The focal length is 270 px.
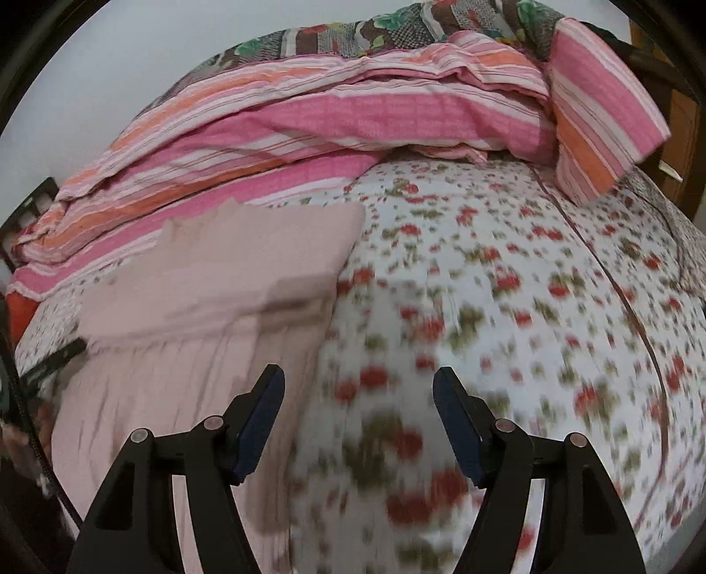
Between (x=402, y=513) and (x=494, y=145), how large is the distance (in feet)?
1.507

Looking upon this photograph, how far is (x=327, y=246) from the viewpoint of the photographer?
24.5cm

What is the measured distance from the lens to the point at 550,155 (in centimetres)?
31.7

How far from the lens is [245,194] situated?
36.0cm

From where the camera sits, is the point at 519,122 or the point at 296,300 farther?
the point at 519,122

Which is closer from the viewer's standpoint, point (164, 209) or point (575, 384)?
point (575, 384)

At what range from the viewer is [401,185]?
31.8 centimetres

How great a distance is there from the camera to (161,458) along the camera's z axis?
57mm

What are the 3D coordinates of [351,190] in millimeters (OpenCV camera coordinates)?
(-10, -141, 327)

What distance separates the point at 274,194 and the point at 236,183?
3.61 inches

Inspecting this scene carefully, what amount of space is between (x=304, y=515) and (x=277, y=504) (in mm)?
16

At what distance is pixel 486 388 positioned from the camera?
134 mm

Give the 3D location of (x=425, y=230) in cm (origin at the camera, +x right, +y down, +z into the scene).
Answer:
(6.4, -6.8, 25.1)

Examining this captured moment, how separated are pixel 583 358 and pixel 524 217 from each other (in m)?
0.178

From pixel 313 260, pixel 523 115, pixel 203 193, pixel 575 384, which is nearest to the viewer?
pixel 575 384

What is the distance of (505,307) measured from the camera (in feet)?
0.556

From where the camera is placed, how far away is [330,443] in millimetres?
127

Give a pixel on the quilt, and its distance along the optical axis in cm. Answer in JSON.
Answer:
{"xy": [336, 119], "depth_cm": 30.7}
